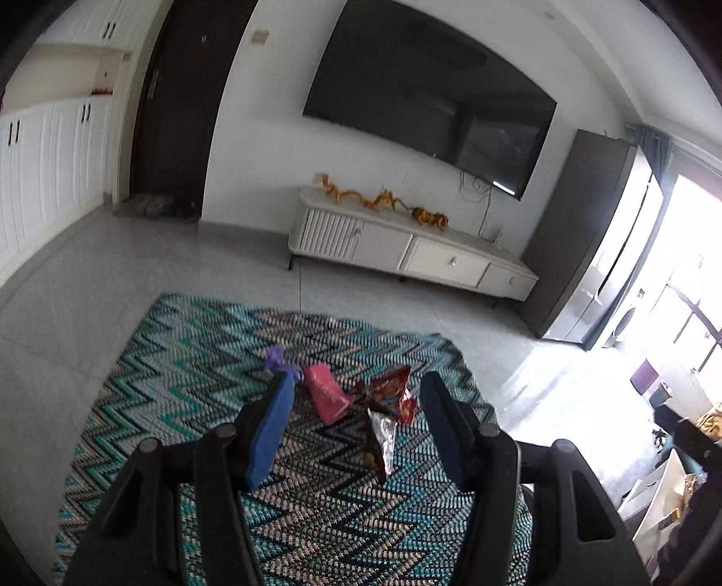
Query: Camera-to-pixel (x=560, y=255) range?
Result: About 168.0 cm from the camera.
Query: Is the camera closer to pixel (x=188, y=358) than to pixel (x=178, y=304)? Answer yes or no.
Result: yes
Query: Pick the farther one: pixel (x=276, y=102) or pixel (x=412, y=417).
Result: Probably pixel (x=276, y=102).
